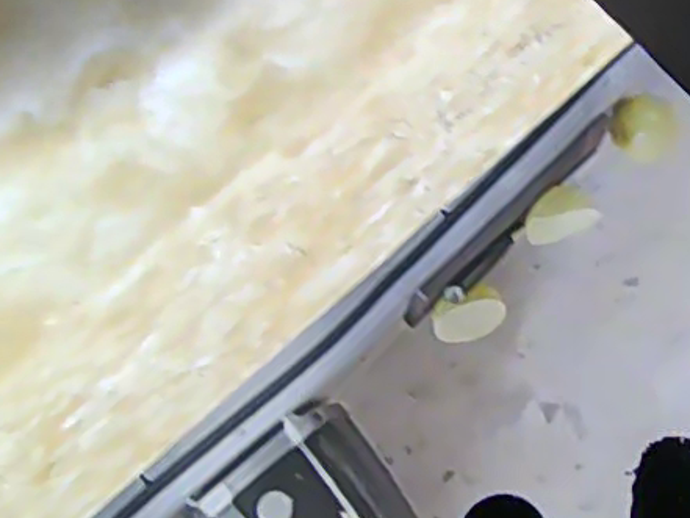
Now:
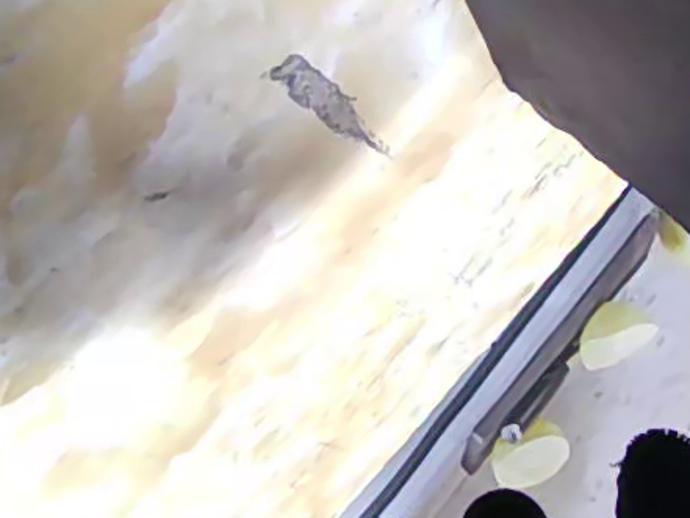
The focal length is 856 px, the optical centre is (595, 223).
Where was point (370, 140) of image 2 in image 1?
out of view
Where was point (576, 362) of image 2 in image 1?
[521, 236]
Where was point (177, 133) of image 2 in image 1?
out of view
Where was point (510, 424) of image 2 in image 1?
[454, 286]
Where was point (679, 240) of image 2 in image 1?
[629, 136]
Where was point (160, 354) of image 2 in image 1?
[212, 90]
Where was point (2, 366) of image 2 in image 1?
[107, 49]
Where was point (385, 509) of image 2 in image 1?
[327, 350]
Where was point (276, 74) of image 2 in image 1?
out of view
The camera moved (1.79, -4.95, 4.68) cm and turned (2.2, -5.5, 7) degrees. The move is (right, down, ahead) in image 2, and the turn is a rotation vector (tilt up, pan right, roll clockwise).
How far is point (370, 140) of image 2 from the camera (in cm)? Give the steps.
Same point in image 1: out of view, so can't triangulate
Depth ≈ 22.5 cm
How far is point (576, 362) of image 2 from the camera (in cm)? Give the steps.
Same point in image 1: (521, 236)
Lens distortion: small
Corrected for the turn = (521, 236) rotated by (-2.2, 5.5, -7) degrees = (607, 273)
Shift in y = 273 − 362 = -89 px
Pixels from centre = 273 − 223 = 50 px
Depth = (focal length × move down − pixels from centre × move ahead) ÷ shift = (856 × (-4.95) − 50 × 4.68) ÷ (-89) = (-4237.2 − 234) ÷ (-89) = -4471.2 ÷ (-89) = 50.2 cm
